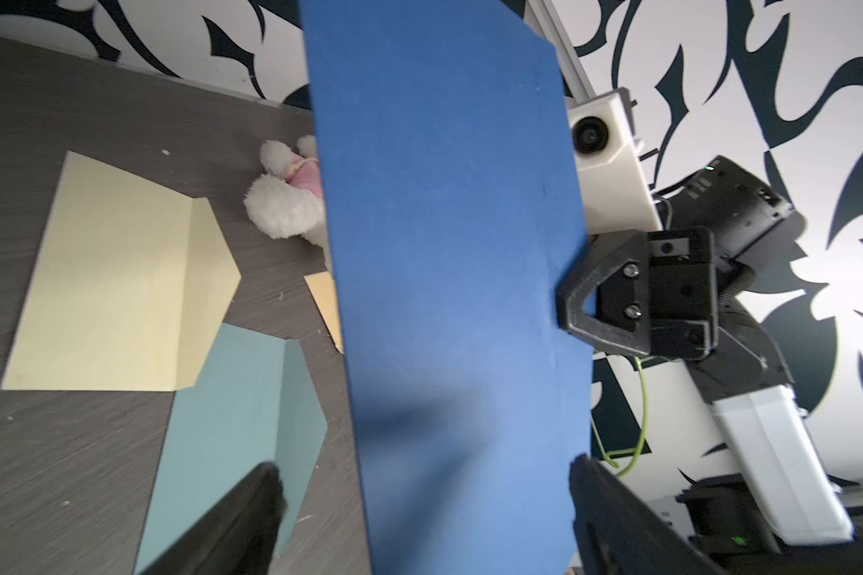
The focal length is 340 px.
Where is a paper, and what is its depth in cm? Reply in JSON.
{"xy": [136, 275], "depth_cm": 34.3}
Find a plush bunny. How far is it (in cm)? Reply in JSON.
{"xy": [284, 198], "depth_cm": 41.8}
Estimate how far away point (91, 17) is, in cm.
38.5
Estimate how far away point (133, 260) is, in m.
0.347
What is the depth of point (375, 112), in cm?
8.5
